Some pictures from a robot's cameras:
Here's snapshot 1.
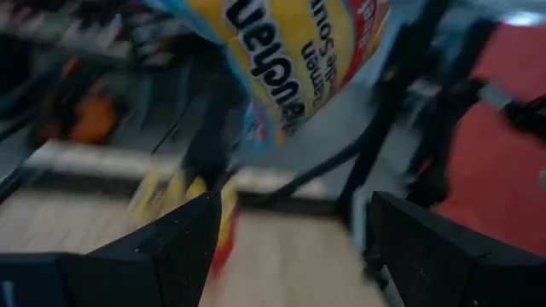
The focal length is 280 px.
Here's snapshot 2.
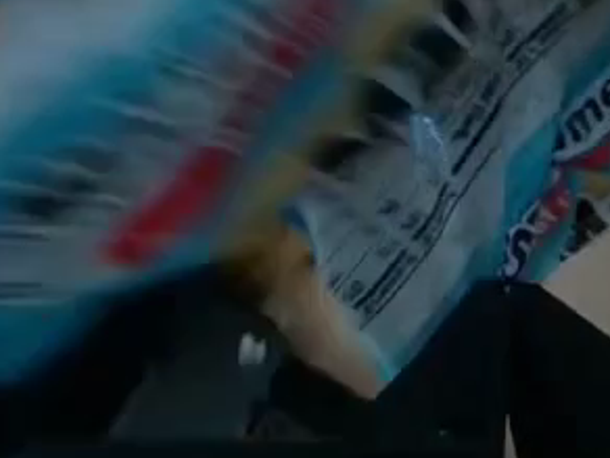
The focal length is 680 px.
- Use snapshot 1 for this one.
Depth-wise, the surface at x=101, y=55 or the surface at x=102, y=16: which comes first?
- the surface at x=101, y=55
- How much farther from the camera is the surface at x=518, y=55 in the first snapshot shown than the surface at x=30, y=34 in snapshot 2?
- 2.04 meters
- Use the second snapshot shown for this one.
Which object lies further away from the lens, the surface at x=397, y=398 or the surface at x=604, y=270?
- the surface at x=604, y=270
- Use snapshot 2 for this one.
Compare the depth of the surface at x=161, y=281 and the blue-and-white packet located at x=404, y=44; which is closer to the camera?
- the blue-and-white packet located at x=404, y=44
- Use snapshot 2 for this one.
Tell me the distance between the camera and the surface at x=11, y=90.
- approx. 0.21 meters
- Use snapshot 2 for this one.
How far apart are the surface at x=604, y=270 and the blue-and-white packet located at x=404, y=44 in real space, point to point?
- approx. 0.09 meters
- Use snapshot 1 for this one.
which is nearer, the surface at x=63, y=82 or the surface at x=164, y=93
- the surface at x=63, y=82
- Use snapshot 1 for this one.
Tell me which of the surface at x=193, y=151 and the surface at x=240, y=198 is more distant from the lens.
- the surface at x=240, y=198
